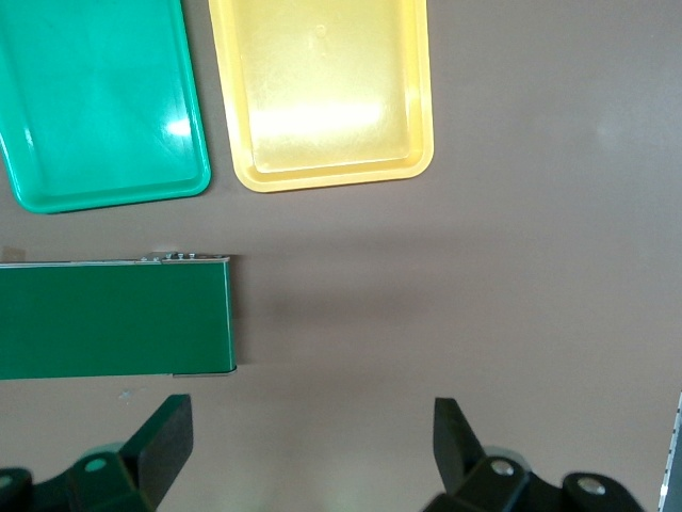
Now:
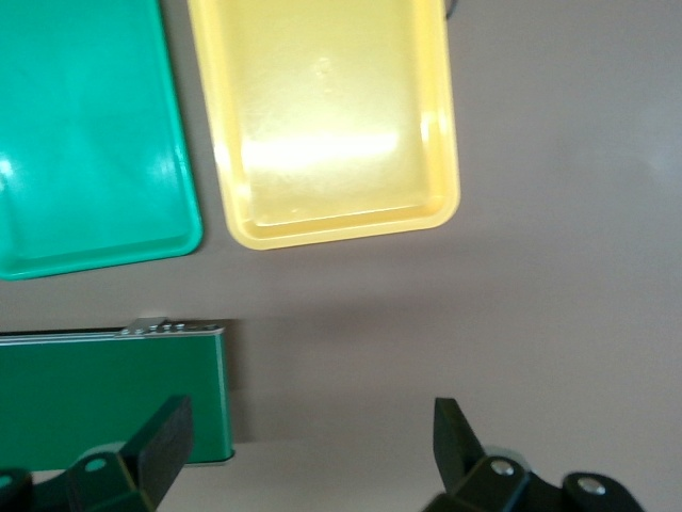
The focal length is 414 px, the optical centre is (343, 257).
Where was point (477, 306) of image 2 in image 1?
[448, 249]
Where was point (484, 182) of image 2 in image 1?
[456, 140]
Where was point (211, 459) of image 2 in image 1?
[216, 370]
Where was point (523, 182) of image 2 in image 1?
[490, 142]
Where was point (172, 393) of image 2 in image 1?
[184, 312]
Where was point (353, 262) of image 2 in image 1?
[341, 207]
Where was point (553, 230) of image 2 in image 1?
[514, 184]
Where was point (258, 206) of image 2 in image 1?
[260, 154]
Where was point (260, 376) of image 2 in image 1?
[258, 305]
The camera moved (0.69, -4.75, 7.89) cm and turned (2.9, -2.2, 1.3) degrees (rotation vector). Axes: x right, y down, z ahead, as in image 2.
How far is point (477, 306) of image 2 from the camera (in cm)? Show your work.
Match in image 1: (448, 249)
Lens distortion: small
Corrected for the turn = (448, 249) rotated by (-2.9, 2.2, -1.3) degrees = (465, 267)
Shift in y = 267 - 306 = -39 px
Pixels from centre = 267 - 257 = 10 px
Depth = (focal length * move down - pixels from centre * move ahead) / shift = (414 * (-4.75) - 10 * 7.89) / (-39) = (-1966.5 - 78.9) / (-39) = -2045.4 / (-39) = 52.4 cm
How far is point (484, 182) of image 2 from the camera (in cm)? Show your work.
Match in image 1: (456, 140)
Lens distortion: small
Corrected for the turn = (456, 140) rotated by (-2.9, 2.2, -1.3) degrees = (469, 158)
Shift in y = 158 - 182 = -24 px
Pixels from centre = 158 - 257 = -99 px
Depth = (focal length * move down - pixels from centre * move ahead) / shift = (414 * (-4.75) - (-99) * 7.89) / (-24) = (-1966.5 - (-781.11)) / (-24) = -1185.39 / (-24) = 49.4 cm
